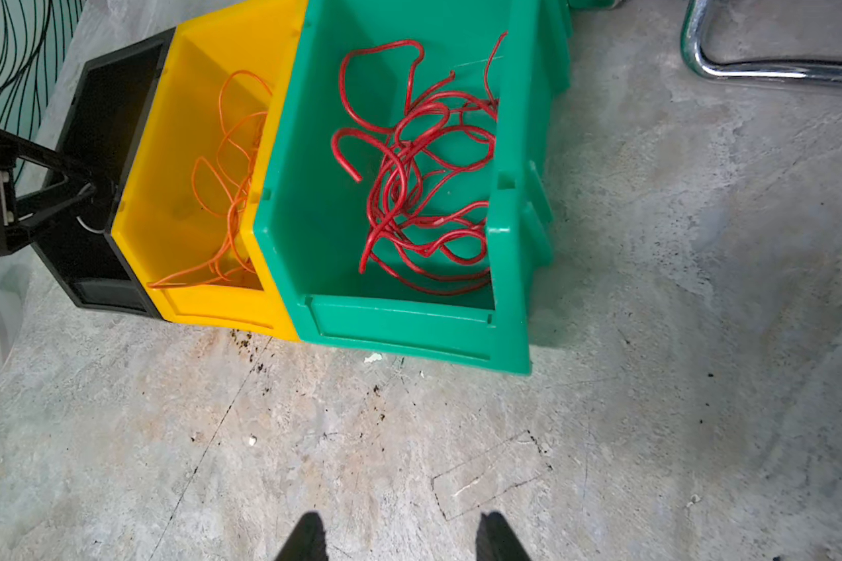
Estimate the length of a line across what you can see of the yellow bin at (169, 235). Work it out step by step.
True size: about 18.0 cm
Edge pixels: (203, 324), (215, 12)
Size in pixels = sqrt((215 - 203)^2 + (324 - 12)^2) = 312 px
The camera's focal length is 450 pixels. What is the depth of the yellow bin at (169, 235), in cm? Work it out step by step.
Distance from the camera = focal length * true size / size in pixels = 450 * 18.0 / 312 = 26.0 cm
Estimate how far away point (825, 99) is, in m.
0.180
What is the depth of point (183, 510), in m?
0.289
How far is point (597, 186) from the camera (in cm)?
21.5
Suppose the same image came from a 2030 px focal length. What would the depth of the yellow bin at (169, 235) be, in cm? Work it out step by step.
Distance from the camera = focal length * true size / size in pixels = 2030 * 18.0 / 312 = 117.1 cm
